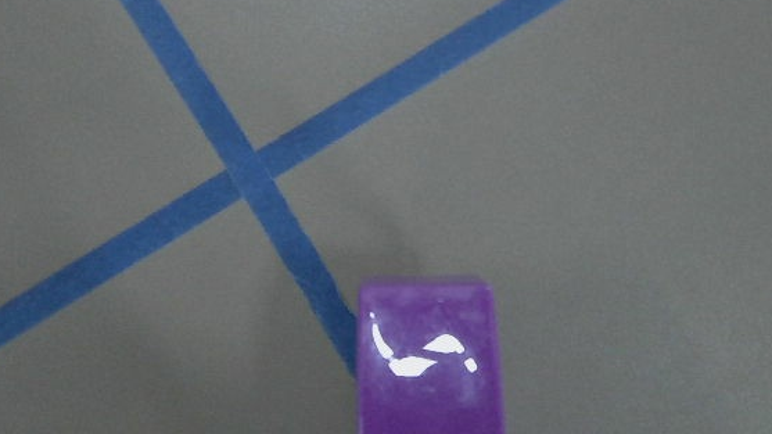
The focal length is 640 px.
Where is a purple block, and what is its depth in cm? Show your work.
Position in the image: (430, 393)
Opposite edges: (359, 391), (501, 389)
Size in the image = √((501 − 359)² + (391 − 389)²) = 142 px
Real size ≈ 3.1 cm
Distance = focal length × real size ÷ size in the image = 640 × 3.1 ÷ 142 = 14.0 cm
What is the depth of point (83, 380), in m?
0.183
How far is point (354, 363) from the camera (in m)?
0.185
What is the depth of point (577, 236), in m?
0.191
